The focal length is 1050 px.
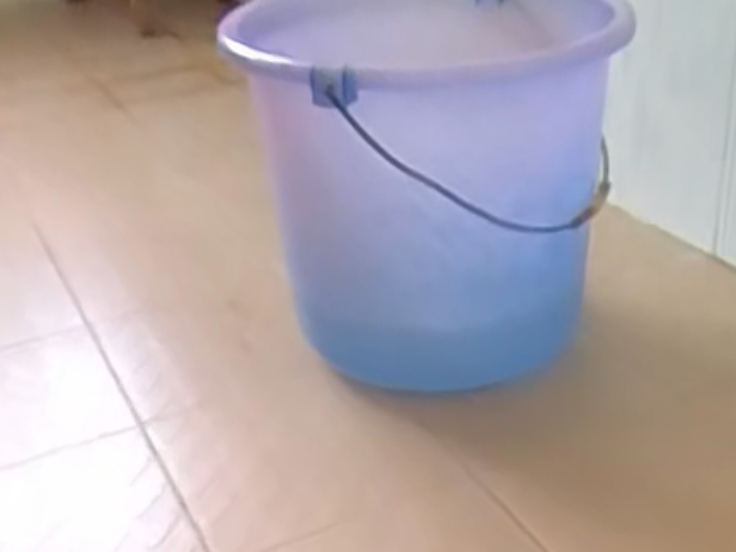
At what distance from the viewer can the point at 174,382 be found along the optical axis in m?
0.932

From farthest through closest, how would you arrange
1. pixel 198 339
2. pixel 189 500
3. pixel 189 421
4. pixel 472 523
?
pixel 198 339, pixel 189 421, pixel 189 500, pixel 472 523

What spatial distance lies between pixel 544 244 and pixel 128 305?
0.464m

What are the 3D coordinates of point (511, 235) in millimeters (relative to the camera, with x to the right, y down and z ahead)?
(104, -29, 757)

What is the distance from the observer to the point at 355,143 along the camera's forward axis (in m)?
0.729

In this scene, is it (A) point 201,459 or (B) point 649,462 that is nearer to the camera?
(B) point 649,462

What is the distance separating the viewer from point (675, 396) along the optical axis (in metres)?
0.827

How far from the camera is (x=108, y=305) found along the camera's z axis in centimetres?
108.0

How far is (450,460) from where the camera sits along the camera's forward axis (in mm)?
798

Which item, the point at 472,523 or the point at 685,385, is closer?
the point at 472,523

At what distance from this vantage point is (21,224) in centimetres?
128.6

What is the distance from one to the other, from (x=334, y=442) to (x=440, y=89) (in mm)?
304

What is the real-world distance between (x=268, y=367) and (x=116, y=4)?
1387mm

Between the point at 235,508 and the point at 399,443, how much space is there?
5.41 inches

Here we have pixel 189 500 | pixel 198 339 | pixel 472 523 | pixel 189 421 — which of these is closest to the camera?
pixel 472 523

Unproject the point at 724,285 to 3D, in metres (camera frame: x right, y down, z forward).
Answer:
(0.354, 0.009, 1.024)

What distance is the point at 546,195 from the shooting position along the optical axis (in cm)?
83.8

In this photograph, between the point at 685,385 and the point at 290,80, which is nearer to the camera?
the point at 290,80

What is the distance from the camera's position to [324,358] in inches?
36.63

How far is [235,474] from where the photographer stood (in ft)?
2.691

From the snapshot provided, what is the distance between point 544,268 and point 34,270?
2.074 feet

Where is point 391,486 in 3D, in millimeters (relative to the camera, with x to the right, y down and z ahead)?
(17, 156, 775)

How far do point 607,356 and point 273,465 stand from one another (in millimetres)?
300
